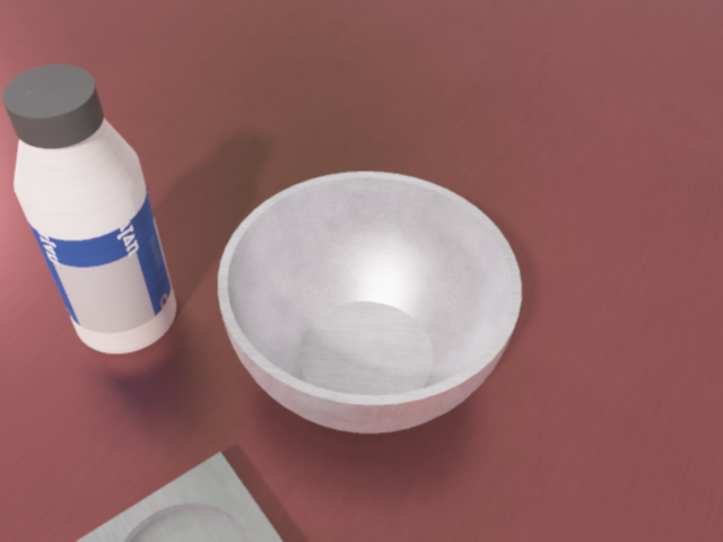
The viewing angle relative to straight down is 41 degrees.
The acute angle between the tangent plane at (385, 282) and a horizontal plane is 46 degrees.
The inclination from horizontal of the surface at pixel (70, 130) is 90 degrees.
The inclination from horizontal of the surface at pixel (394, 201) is 83 degrees.
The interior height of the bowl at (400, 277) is 5.4 centimeters.
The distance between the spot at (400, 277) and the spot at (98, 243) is 13.4 centimeters.
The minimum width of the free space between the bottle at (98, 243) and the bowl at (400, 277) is 3.1 centimeters.
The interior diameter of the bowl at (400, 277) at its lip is 10.9 centimeters.
